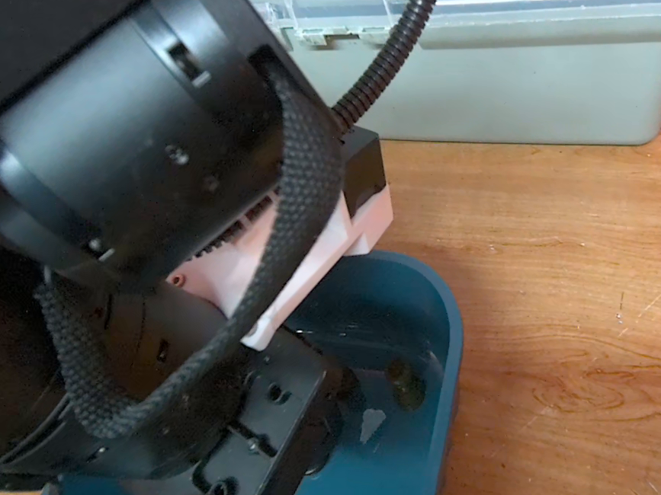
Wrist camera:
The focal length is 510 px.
Based on this photo, what's the distance between point column 628, row 117 and point column 613, row 359 (cm)? Number only.
=> 15.3
In terms of distance to the camera, which is greater: point column 638, row 293 or point column 19, row 130?
=> point column 638, row 293
depth from camera for point column 628, row 117
In cm, please. Number only.
=> 30.1
Find the depth of point column 613, row 359. In cm, please. Number only.
=> 25.0
How far away does point column 407, row 481 sit from the point where this was shot (cm)? Number only.
=> 25.6
Give me the depth of point column 285, row 388. In cm, please. Number only.
=> 19.0
